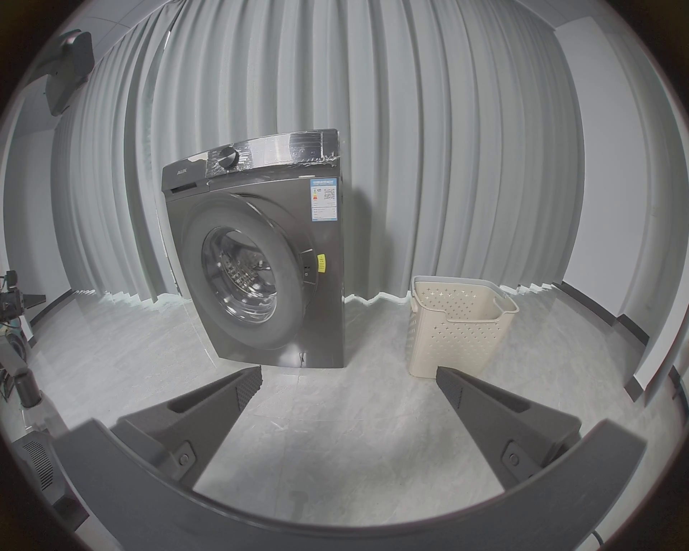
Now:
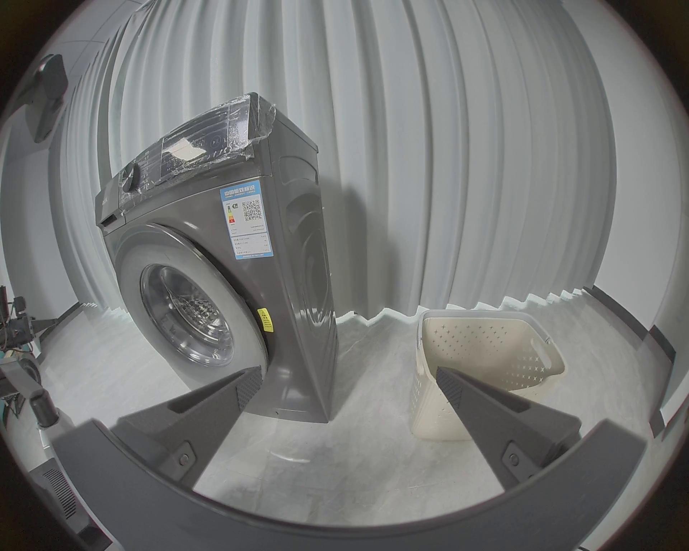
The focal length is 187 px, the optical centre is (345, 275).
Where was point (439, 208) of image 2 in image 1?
[425, 210]
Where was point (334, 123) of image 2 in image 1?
[350, 141]
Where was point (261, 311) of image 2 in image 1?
[319, 257]
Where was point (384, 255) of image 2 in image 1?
[382, 245]
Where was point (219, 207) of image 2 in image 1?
[307, 189]
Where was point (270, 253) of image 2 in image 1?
[336, 219]
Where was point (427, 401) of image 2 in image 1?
[421, 330]
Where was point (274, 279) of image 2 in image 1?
[334, 234]
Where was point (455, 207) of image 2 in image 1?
[437, 210]
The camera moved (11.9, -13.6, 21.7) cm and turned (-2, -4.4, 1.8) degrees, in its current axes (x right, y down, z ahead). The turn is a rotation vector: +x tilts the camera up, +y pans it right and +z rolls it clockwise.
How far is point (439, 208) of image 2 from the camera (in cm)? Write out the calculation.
In image 1: (425, 210)
Lens distortion: too large to triangulate
Depth ≈ 76.3 cm
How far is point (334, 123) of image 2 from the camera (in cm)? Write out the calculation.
In image 1: (350, 141)
Lens distortion: too large to triangulate
Depth ≈ 65.0 cm
